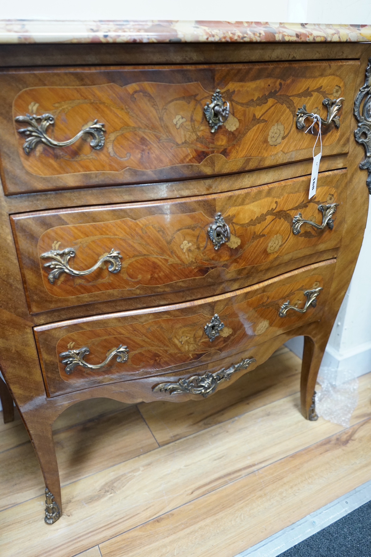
The z-distance from the camera to the auction tag at pixel (x=314, y=175) is 44.3 inches.
The z-distance from the camera to the cabriole leg at pixel (x=47, y=469) is 47.7 inches.
The z-distance from the camera to pixel (x=212, y=13) is 55.3 inches.
The z-distance from the camera to the white string tie at pixel (x=311, y=128) is 42.7 inches.
The z-distance from the camera to the drawer front at pixel (x=173, y=243) is 40.9 inches.
The z-distance from the camera to pixel (x=219, y=476) is 55.3 inches.
The bubble wrap at pixel (x=336, y=396) lies at roughly 64.6 inches from the camera.
